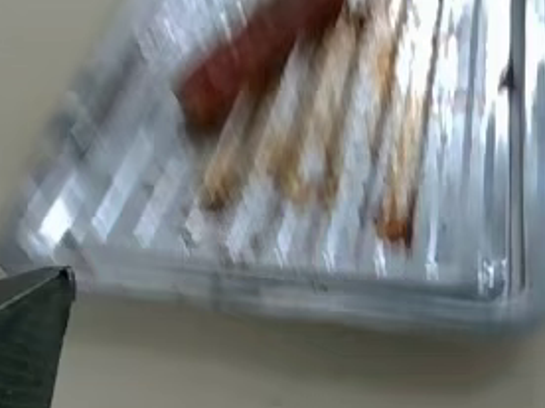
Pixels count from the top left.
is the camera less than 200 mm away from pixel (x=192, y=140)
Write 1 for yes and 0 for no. 0
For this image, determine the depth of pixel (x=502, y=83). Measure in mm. 247
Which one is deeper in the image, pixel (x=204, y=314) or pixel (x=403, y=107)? pixel (x=403, y=107)
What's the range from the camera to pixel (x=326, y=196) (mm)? 214
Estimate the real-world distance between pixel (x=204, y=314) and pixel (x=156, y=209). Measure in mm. 40
